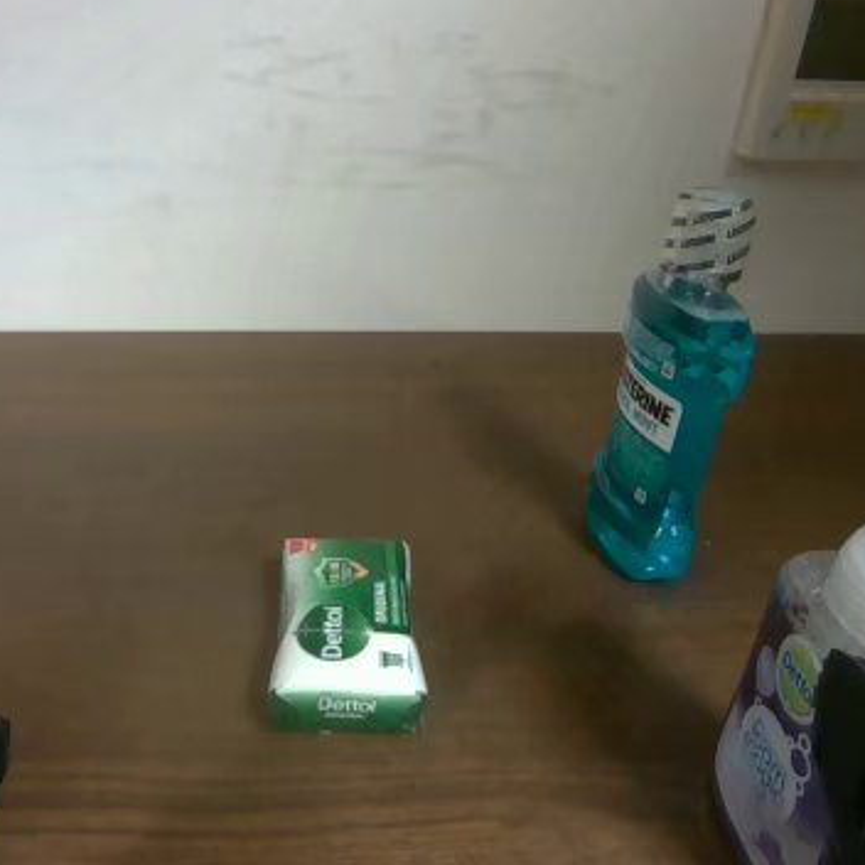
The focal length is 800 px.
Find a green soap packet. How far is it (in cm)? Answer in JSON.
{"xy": [345, 667], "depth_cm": 28.9}
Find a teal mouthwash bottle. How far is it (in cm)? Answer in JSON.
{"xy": [689, 332], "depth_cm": 32.8}
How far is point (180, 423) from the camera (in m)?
0.496
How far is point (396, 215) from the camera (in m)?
0.592
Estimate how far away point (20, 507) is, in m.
0.414
